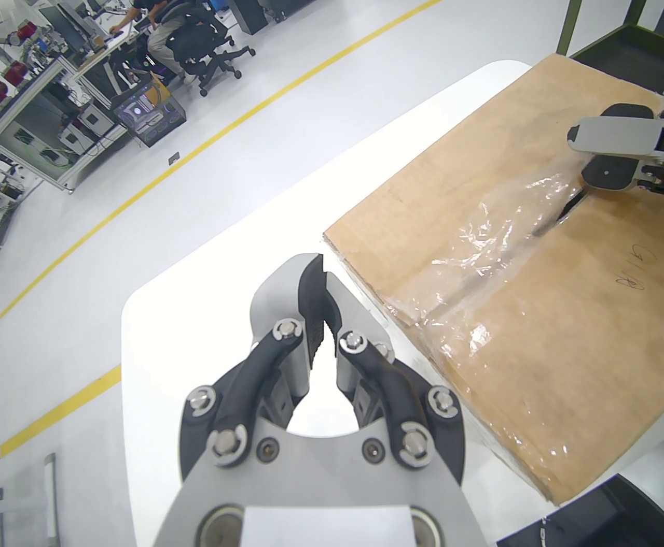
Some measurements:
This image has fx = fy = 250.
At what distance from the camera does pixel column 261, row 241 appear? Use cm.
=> Looks like 48.5cm.
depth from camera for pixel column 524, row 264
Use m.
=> Somewhere near 0.163m.
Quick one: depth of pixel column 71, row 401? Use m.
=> 1.307m from the camera.
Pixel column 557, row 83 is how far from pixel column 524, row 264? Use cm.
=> Just about 20.2cm.
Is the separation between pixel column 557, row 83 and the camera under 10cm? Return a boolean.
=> False
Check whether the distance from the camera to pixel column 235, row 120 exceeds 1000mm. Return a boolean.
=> True
